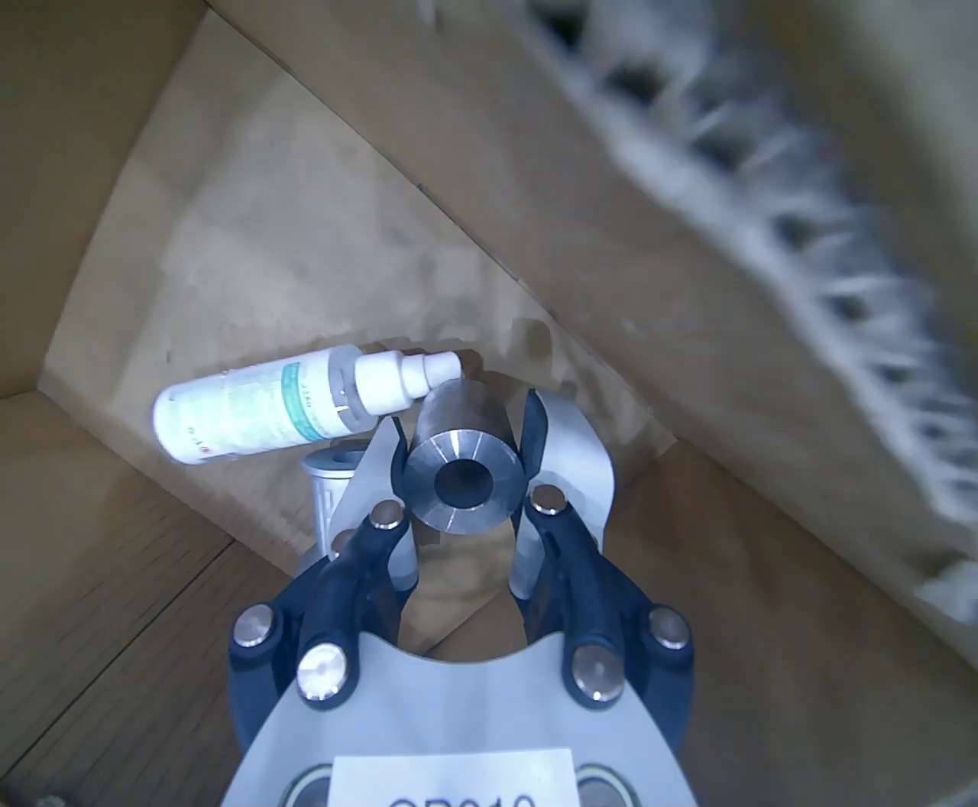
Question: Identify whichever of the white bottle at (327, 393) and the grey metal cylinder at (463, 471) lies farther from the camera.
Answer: white bottle

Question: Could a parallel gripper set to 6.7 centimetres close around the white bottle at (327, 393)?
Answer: Yes

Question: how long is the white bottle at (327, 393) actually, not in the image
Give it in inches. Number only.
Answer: 5.3

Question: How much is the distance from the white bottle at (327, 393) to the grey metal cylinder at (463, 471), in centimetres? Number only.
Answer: 7.9

